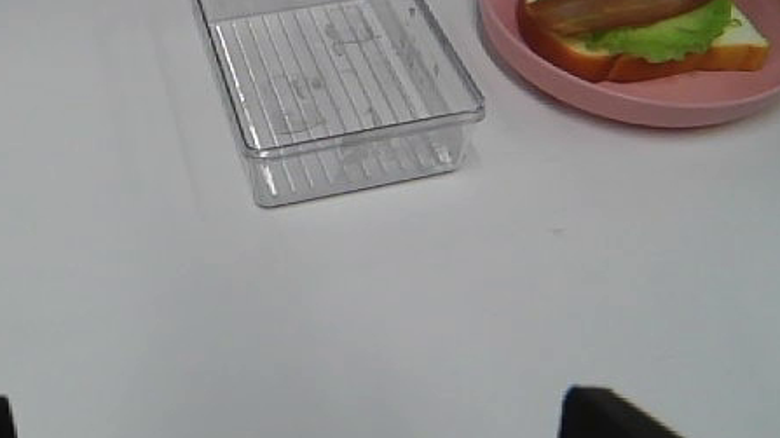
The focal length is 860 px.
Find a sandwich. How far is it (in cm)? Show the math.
Location: (623, 14)
Edges: (519, 22), (733, 3)
Apparent size = sqrt((733 - 519)^2 + (22 - 3)^2) = 215 px
Actual size ≈ 13.1 cm
Distance = focal length * actual size / apparent size = 860 * 13.1 / 215 = 52.4 cm
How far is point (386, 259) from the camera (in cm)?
45.2
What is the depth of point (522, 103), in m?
0.532
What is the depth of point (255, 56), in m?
0.562
